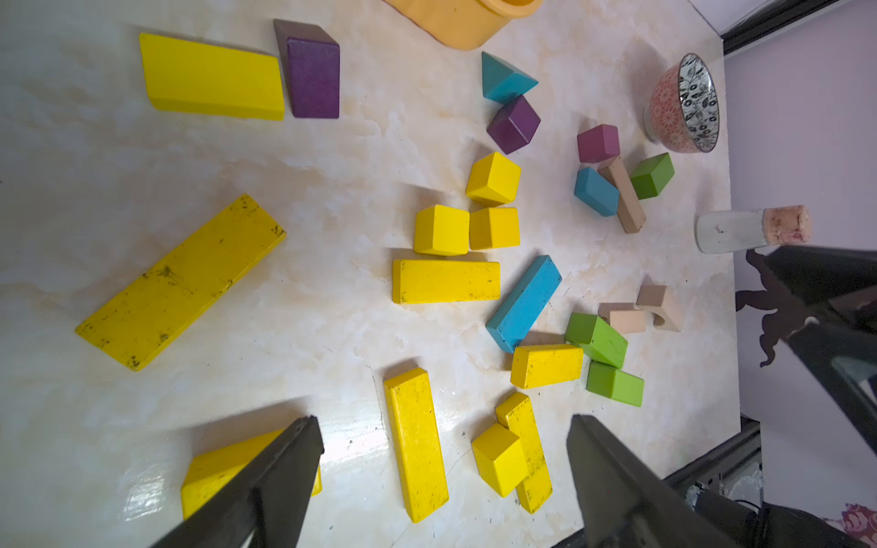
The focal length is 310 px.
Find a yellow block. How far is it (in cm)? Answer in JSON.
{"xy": [150, 313], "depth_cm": 14.5}
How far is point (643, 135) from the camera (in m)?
0.43
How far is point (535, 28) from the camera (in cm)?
32.0
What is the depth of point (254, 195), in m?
0.18
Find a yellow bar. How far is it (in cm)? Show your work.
Pixel: (406, 389)
Edges: (404, 373), (429, 514)
Apparent span = √((429 − 404)² + (514 − 373)²) = 143 px
Real span ≈ 9.4 cm
Distance = focal length × real span ÷ apparent span = 310 × 9.4 ÷ 143 = 20.4 cm
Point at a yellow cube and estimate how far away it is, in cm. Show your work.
Pixel: (494, 177)
Edges: (470, 173), (518, 186)
Apparent span = √((518 − 470)² + (186 − 173)²) = 50 px
Real span ≈ 4.0 cm
Distance = focal length × real span ÷ apparent span = 310 × 4.0 ÷ 50 = 24.8 cm
